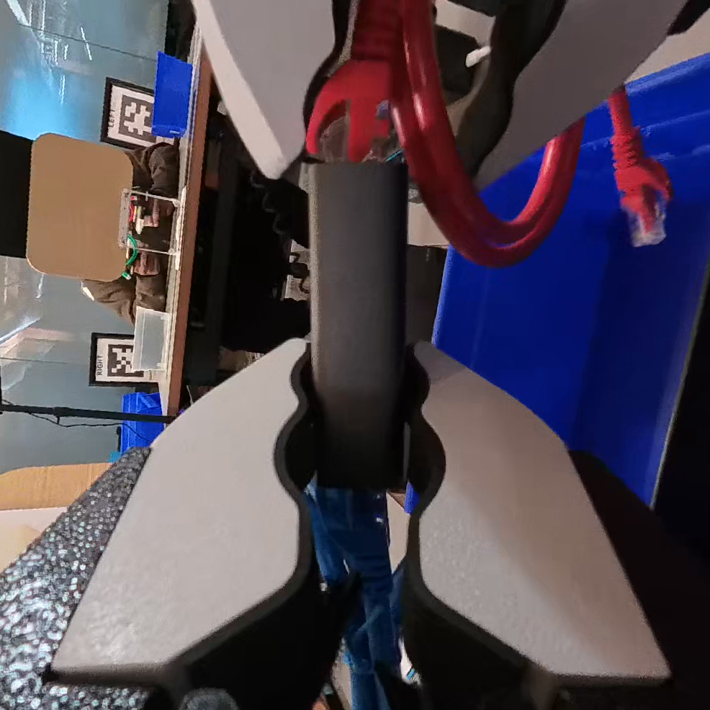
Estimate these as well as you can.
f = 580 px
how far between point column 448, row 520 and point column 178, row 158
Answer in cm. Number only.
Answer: 226.3
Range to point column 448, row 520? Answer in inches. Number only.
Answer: 3.1
